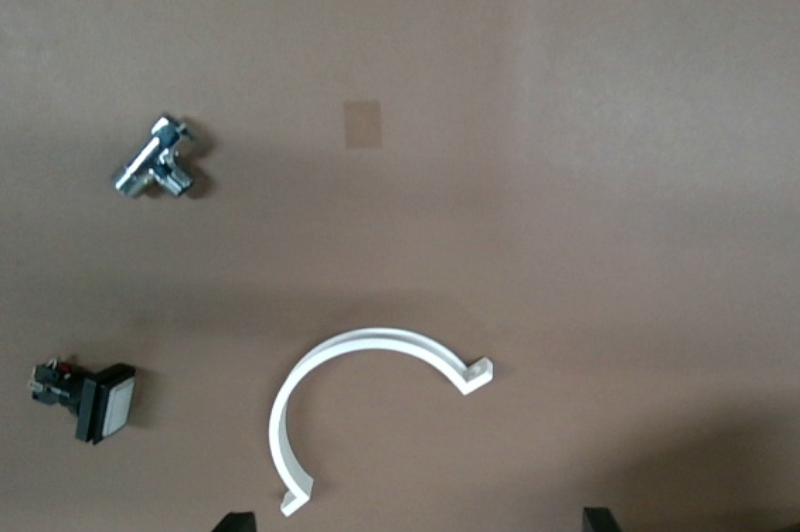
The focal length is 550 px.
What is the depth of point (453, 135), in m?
0.36
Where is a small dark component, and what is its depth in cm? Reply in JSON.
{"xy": [95, 398], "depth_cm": 36.9}
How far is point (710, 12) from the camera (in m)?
0.35
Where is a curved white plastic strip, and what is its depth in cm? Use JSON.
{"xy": [411, 343], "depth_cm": 39.6}
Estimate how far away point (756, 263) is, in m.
0.41
